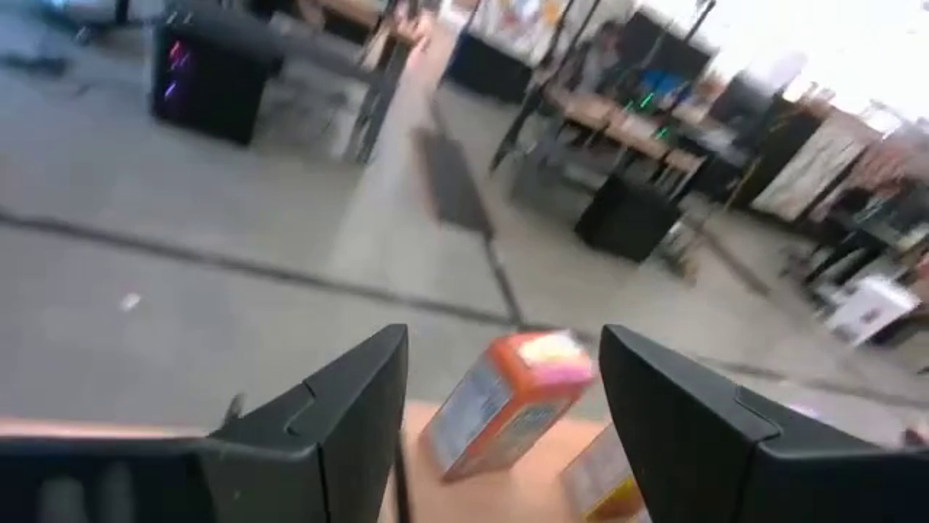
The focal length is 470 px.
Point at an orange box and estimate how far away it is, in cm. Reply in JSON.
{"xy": [527, 379], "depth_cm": 28.7}
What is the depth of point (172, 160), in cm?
222.2
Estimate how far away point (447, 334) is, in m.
2.11
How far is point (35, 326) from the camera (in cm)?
134.8
